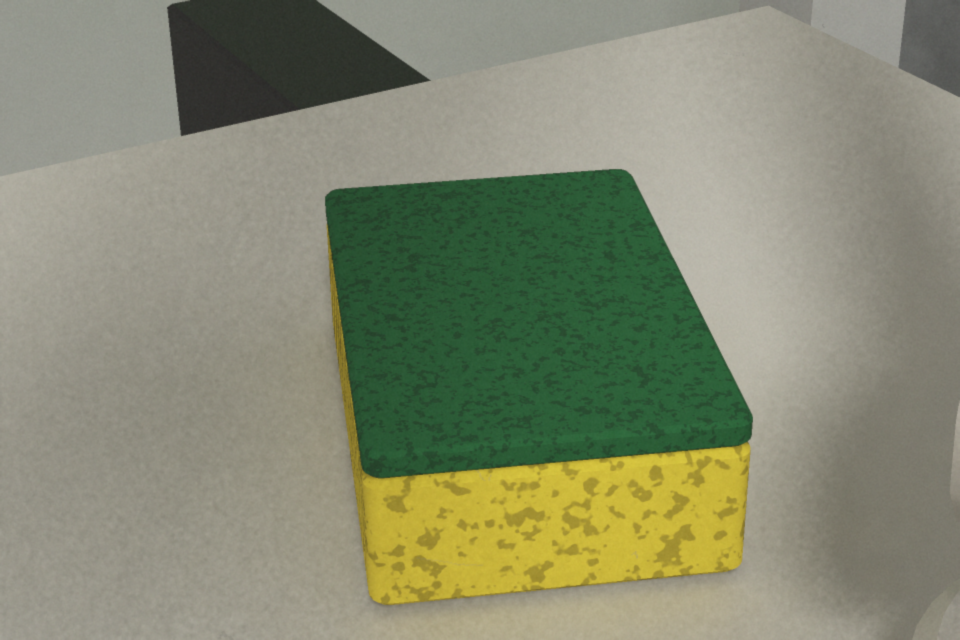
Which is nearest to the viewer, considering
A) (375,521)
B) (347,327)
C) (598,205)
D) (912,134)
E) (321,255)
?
(375,521)

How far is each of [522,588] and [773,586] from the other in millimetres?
49

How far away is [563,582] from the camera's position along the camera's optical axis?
1.119ft

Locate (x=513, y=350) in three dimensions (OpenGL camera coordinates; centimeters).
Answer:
(0.7, -0.6, -35.2)

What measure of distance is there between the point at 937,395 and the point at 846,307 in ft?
0.142

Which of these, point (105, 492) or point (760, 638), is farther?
point (105, 492)

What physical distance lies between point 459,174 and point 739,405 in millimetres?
194

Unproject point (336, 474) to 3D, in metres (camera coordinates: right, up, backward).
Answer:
(-0.031, -0.033, -0.379)

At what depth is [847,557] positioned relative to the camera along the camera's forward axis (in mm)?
352

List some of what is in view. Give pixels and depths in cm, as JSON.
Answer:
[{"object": "sponge", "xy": [529, 390], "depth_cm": 33.9}]

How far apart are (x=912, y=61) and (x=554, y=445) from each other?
173.4 cm

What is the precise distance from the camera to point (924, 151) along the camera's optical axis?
1.703 feet

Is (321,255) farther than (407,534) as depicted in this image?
Yes

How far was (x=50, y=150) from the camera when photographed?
7.548 ft

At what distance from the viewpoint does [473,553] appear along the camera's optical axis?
1.098ft

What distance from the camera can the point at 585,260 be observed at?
38.5 cm

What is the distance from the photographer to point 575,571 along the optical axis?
34.0 cm

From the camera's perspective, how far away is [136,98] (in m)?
2.449
